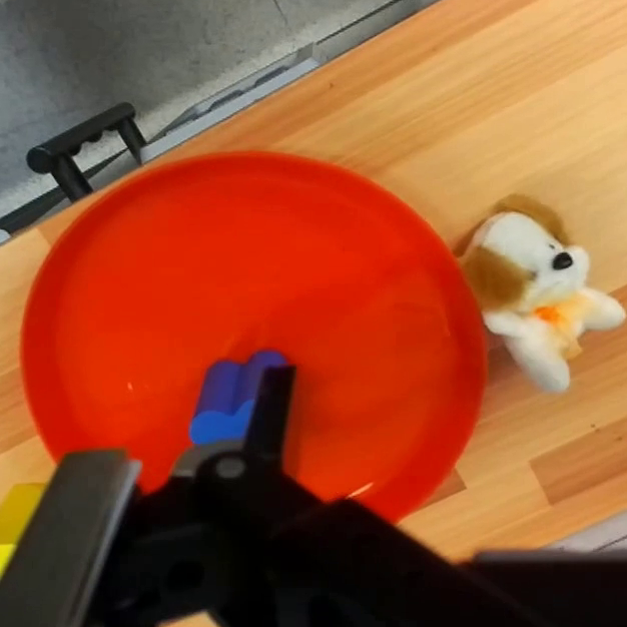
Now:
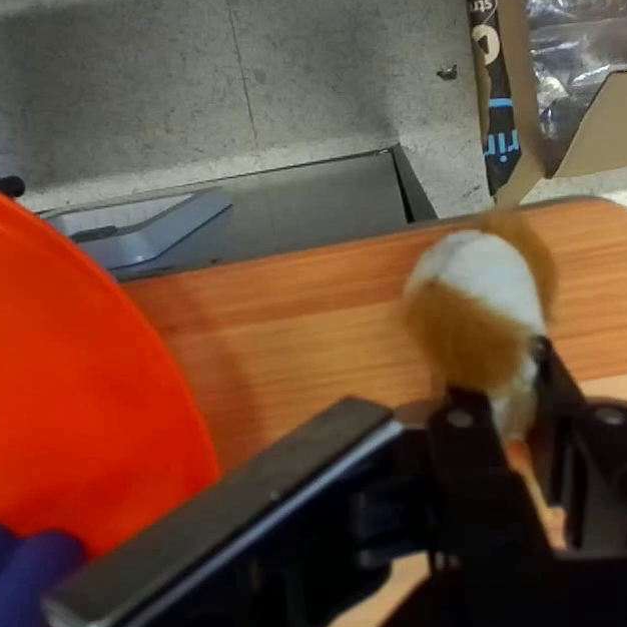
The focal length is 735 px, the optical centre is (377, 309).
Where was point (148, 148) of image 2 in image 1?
[195, 65]
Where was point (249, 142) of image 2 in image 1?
[282, 30]
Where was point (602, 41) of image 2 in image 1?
out of view
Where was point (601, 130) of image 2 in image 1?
out of view
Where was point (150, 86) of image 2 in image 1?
[180, 6]
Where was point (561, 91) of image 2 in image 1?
out of view
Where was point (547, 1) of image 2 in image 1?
out of view
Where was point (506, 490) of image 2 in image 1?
on the gripper
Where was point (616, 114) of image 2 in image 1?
out of view
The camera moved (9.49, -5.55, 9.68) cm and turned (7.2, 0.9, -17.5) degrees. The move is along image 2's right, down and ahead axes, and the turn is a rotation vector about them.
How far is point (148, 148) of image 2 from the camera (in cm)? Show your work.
In image 1: (195, 65)
Lens distortion: small
Without the rotation = (195, 65) rotated by (-7.2, -0.9, 17.5) degrees = (255, 119)
Parallax in x = 255 - 148 = 107 px
Pixels from centre = 255 - 377 = -122 px
Depth = (focal length * move right - pixels from centre * move ahead) / parallax = (735 * 9.49 - (-122) * 9.68) / 107 = (6975.15 - (-1180.96)) / 107 = 8156.11 / 107 = 76.2 cm
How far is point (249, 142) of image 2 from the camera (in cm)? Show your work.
In image 1: (282, 30)
Lens distortion: small
Without the rotation = (282, 30) rotated by (-7.2, -0.9, 17.5) degrees = (346, 113)
Parallax in x = 346 - 249 = 97 px
Pixels from centre = 346 - 377 = -31 px
Depth = (focal length * move right - pixels from centre * move ahead) / parallax = (735 * 9.49 - (-31) * 9.68) / 97 = (6975.15 - (-300.08)) / 97 = 7275.23 / 97 = 75.0 cm
